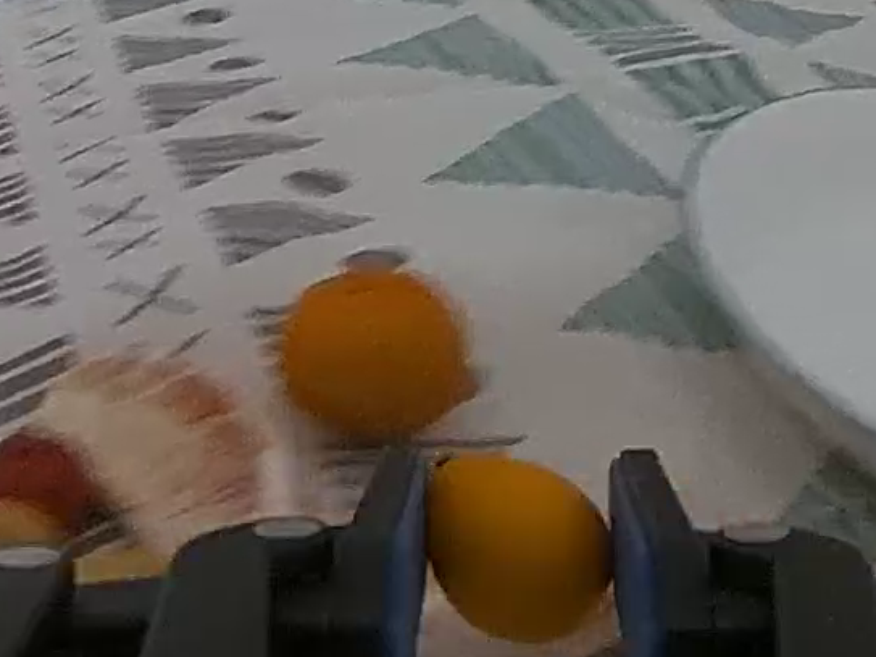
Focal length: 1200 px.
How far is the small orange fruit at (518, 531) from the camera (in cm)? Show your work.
Physical size ≈ 2.1 cm
Endpoints: (518, 459), (518, 643)
Size in the image = 643 - 459 = 184 px
Depth = focal length * physical size / size in the image = 1200 * 2.1 / 184 = 13.7 cm
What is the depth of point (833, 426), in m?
0.26
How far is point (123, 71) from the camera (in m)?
0.41
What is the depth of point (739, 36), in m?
0.51
